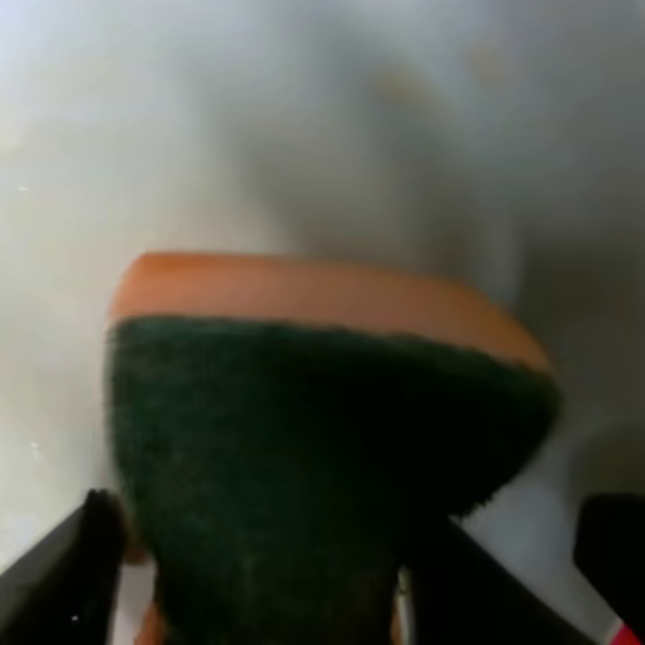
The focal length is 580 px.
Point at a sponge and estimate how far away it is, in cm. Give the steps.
Location: (334, 395)
Edges: (111, 449), (534, 449)
Apparent span = 534 - 111 = 423 px
True span ≈ 5.2 cm
Depth = focal length · true span / apparent span = 580 · 5.2 / 423 = 7.1 cm
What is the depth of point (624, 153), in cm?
8.6
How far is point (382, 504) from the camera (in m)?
0.073
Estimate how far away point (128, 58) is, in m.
0.081
